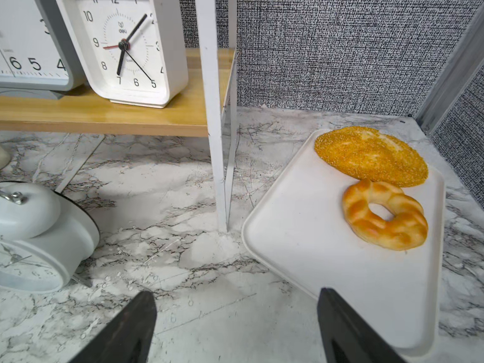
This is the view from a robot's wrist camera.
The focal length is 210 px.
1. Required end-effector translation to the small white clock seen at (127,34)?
Left 8.8cm / up 11.1cm / forward 13.5cm
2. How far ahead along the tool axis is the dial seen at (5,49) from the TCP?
Around 16.7cm
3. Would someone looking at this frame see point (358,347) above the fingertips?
No
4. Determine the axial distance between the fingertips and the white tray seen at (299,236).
Around 16.8cm
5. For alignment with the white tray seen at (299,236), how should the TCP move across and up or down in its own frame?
Right 8.5cm / down 10.4cm
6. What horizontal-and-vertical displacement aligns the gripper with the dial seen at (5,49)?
Left 22.1cm / up 10.5cm
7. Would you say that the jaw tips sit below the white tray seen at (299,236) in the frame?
Yes
